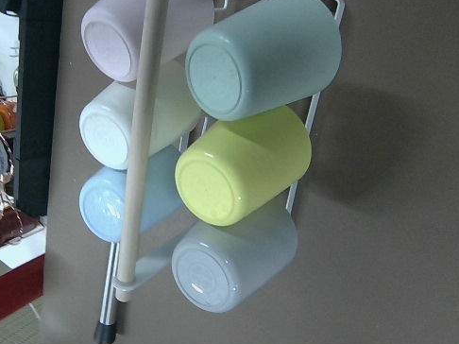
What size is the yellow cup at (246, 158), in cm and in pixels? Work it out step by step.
True span ≈ 9.8 cm
Endpoints: (183, 202), (301, 121)
Span in the image = √((301 − 183)² + (202 − 121)²) = 143 px
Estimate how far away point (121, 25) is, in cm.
28.5
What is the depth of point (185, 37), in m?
0.31
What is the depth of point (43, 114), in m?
0.62
